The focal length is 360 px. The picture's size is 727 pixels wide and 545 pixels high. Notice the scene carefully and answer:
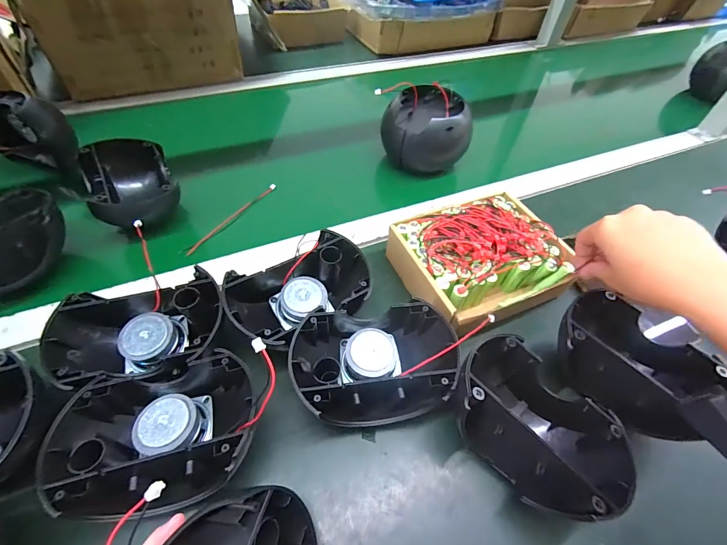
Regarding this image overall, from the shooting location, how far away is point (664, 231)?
26.7 centimetres

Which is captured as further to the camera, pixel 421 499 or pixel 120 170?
pixel 120 170

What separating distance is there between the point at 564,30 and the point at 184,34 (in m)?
0.869

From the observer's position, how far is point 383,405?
0.297 m

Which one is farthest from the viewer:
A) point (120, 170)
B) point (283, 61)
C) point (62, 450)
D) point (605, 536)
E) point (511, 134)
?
point (511, 134)

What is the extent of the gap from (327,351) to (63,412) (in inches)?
7.60

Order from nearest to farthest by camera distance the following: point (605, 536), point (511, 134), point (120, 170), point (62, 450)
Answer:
1. point (62, 450)
2. point (605, 536)
3. point (120, 170)
4. point (511, 134)

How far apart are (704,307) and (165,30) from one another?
2.604 feet

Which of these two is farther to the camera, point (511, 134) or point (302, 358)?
point (511, 134)

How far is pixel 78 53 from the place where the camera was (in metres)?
0.583

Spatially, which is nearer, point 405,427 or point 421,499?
point 421,499

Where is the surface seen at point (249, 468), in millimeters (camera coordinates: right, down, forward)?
(-90, 154, 280)

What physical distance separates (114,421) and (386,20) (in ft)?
2.704

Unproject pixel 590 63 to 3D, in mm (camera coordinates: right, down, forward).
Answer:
(675, -622, 1058)

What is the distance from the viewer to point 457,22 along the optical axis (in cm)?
79.2

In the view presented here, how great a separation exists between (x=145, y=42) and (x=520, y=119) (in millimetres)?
919

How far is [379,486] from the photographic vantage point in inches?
11.21

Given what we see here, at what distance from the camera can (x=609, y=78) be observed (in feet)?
3.722

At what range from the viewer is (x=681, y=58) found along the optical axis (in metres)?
1.114

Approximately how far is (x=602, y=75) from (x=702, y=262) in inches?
46.00

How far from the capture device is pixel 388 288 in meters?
0.405

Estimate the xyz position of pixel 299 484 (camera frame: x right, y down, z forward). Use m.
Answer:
(-0.051, 0.168, 0.282)

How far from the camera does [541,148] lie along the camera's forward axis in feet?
3.478
